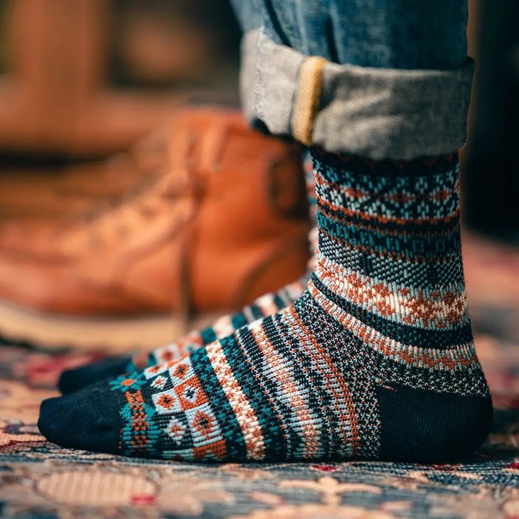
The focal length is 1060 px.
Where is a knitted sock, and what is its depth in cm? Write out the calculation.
Pixel: (322, 346)
Edge pixels: (66, 446), (462, 265)
Size in the image = √((462 - 66)² + (446 - 265)²) = 435 px
True size ≈ 26.1 cm
Distance from the camera = focal length × true size / size in the image = 1060 × 26.1 / 435 = 63.6 cm
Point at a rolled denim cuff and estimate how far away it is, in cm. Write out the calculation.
Pixel: (355, 102)
Edge pixels: (241, 82), (465, 122)
Size in the image = √((465 - 241)² + (122 - 82)²) = 228 px
True size ≈ 12.4 cm
Distance from the camera = focal length × true size / size in the image = 1060 × 12.4 / 228 = 57.6 cm
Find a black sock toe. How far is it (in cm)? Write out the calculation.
Pixel: (83, 420)
Edge pixels: (38, 421), (120, 419)
Size in the image = √((120 - 38)² + (421 - 419)²) = 82 px
True size ≈ 4.9 cm
Distance from the camera = focal length × true size / size in the image = 1060 × 4.9 / 82 = 63.3 cm
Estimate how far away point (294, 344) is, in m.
0.648
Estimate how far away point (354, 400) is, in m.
0.640
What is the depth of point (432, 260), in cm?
61.8
